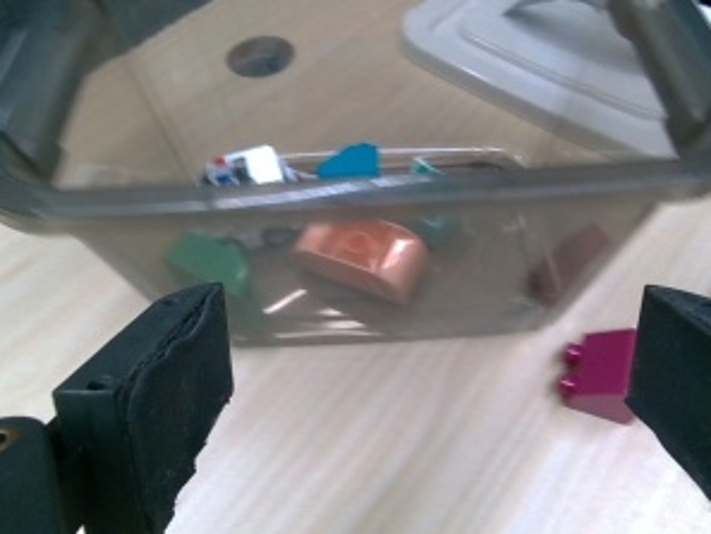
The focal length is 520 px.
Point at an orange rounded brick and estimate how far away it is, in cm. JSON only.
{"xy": [357, 255], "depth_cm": 18.6}
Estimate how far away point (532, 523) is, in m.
0.214
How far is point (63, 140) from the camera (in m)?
0.187
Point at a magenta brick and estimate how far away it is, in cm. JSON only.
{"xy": [599, 374], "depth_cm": 22.9}
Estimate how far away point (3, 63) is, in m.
0.182
